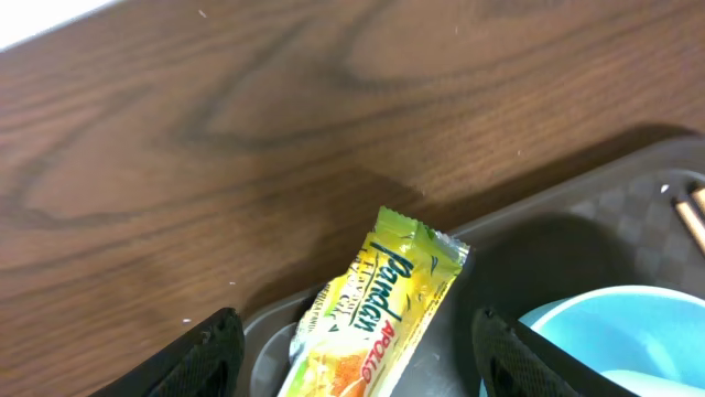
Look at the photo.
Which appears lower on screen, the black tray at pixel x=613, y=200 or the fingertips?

The fingertips.

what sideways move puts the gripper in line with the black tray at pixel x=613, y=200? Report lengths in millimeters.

136mm to the right.

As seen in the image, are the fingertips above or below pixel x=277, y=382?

Above.

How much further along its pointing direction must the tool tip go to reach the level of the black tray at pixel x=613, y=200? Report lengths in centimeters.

9.8cm.

